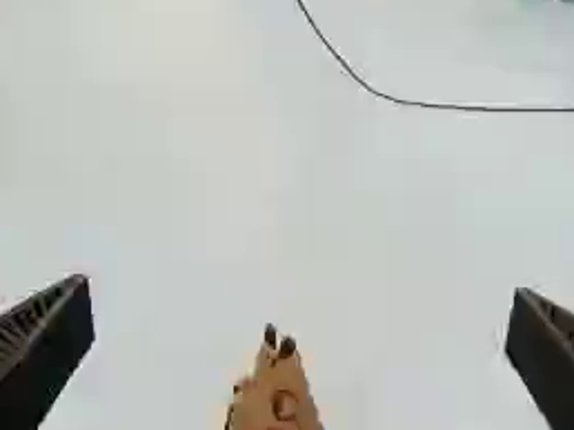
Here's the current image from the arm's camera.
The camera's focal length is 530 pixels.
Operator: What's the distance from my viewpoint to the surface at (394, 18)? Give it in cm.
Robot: The camera is 233.8 cm from the surface at (394, 18).
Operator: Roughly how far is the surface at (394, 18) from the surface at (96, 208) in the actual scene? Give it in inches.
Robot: ~63.0 in
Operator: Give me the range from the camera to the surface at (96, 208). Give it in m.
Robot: About 1.435 m from the camera.
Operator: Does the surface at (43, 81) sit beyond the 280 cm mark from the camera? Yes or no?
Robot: No.
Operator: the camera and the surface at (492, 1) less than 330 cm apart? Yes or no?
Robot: Yes.
